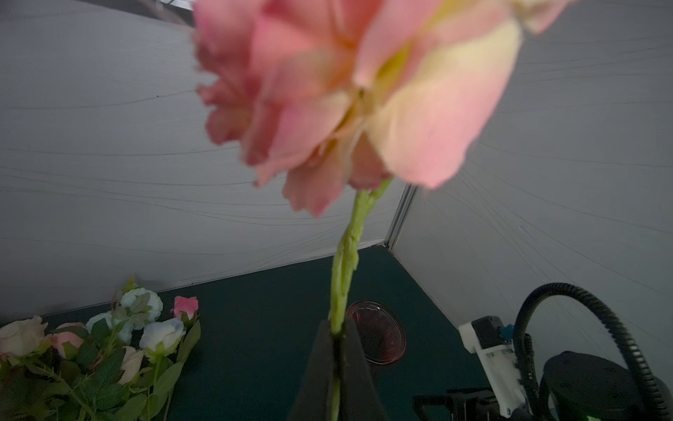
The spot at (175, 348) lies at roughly 45.3 cm from the camera.
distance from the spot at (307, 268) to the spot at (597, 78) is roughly 75.8 cm
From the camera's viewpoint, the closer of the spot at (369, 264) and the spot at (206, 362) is the spot at (206, 362).
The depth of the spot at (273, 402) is 44.1 cm.
